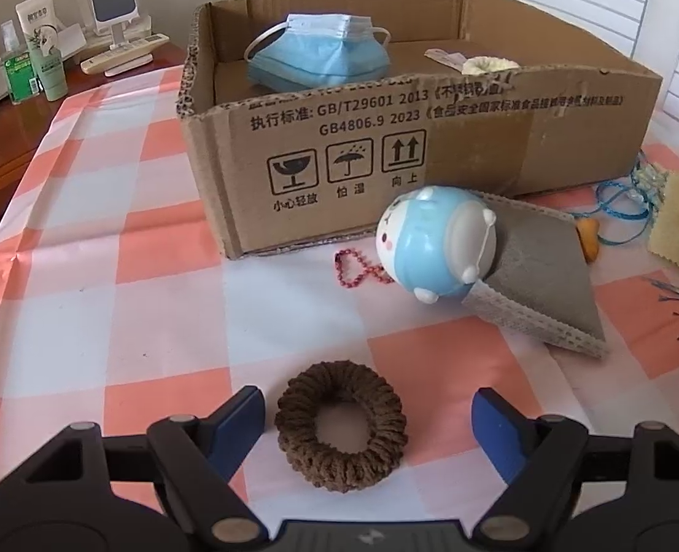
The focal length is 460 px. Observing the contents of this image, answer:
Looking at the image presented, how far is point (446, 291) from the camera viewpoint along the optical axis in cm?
17.0

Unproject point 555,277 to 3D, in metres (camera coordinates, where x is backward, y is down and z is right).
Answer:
(-0.173, 0.000, 0.088)

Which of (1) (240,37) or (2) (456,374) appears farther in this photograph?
(1) (240,37)

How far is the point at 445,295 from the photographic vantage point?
0.568ft

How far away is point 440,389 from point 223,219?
0.362 ft

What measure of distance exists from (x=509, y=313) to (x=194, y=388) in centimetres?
12.3

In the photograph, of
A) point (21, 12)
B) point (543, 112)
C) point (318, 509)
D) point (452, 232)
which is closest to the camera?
point (318, 509)

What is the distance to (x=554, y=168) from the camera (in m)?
0.219

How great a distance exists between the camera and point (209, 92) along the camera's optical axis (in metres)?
0.254

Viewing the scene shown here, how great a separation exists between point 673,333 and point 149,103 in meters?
0.392

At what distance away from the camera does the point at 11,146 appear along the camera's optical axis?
428 mm

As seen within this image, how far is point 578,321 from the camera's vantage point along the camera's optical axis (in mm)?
165

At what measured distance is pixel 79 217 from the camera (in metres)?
0.235

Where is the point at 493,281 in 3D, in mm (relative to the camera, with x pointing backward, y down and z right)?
(-171, 2, 60)

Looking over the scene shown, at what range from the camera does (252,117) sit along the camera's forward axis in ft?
0.518

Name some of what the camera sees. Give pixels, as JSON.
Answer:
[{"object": "brown hair tie", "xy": [342, 434]}]

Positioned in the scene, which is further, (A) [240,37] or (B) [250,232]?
(A) [240,37]

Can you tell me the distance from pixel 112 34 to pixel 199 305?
0.600 metres
